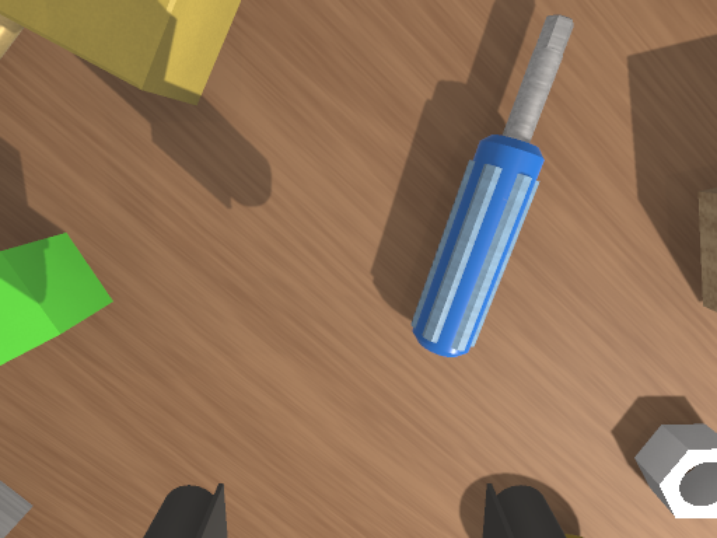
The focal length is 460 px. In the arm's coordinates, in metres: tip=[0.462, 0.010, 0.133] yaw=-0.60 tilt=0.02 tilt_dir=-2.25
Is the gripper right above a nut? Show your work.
Nut: pixel (674, 461)
Going straight down, the gripper lands at: (356, 365)
Offset right in the picture ≈ 0.125 m
Offset up in the picture ≈ -0.033 m
Picture right, in the arm's axes = (cos(yaw), sin(yaw)) = (cos(-0.60), sin(-0.60)) = (0.825, -0.565)
Picture up, in the arm's axes = (-sin(yaw), cos(yaw)) = (0.565, 0.825)
Move = offset right * picture right + offset up * picture up = 0.125 * (0.825, -0.565) + (-0.033) * (0.565, 0.825) = (0.084, -0.098) m
Target = tip + move = (0.462, 0.010) + (0.084, -0.098) = (0.546, -0.088) m
Length of the move = sqrt(0.084^2 + (-0.098)^2) = 0.129 m
Lined up (within 0.02 m)? 0.129 >= 0.02, so no
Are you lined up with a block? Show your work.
Block: pixel (44, 293)
Going straight down, the gripper lands at: (356, 365)
Offset right in the picture ≈ -0.103 m
Offset up in the picture ≈ 0.040 m
Picture right, in the arm's axes = (cos(yaw), sin(yaw)) = (cos(-0.60), sin(-0.60)) = (0.825, -0.565)
Picture up, in the arm's axes = (-sin(yaw), cos(yaw)) = (0.565, 0.825)
Move = offset right * picture right + offset up * picture up = -0.103 * (0.825, -0.565) + 0.040 * (0.565, 0.825) = (-0.062, 0.091) m
Target = tip + move = (0.462, 0.010) + (-0.062, 0.091) = (0.400, 0.101) m
Length of the move = sqrt((-0.062)^2 + 0.091^2) = 0.110 m
Lined up (within 0.02 m)? 0.110 >= 0.02, so no
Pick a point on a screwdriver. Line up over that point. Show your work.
Screwdriver: pixel (489, 212)
Going straight down, the gripper lands at: (356, 365)
Offset right in the picture ≈ 0.043 m
Offset up in the picture ≈ 0.066 m
Picture right, in the arm's axes = (cos(yaw), sin(yaw)) = (cos(-0.60), sin(-0.60)) = (0.825, -0.565)
Picture up, in the arm's axes = (-sin(yaw), cos(yaw)) = (0.565, 0.825)
Move = offset right * picture right + offset up * picture up = 0.043 * (0.825, -0.565) + 0.066 * (0.565, 0.825) = (0.073, 0.030) m
Target = tip + move = (0.462, 0.010) + (0.073, 0.030) = (0.535, 0.040) m
Length of the move = sqrt(0.073^2 + 0.030^2) = 0.079 m
Lined up to begin with (within 0.02 m)? 0.079 >= 0.02, so no
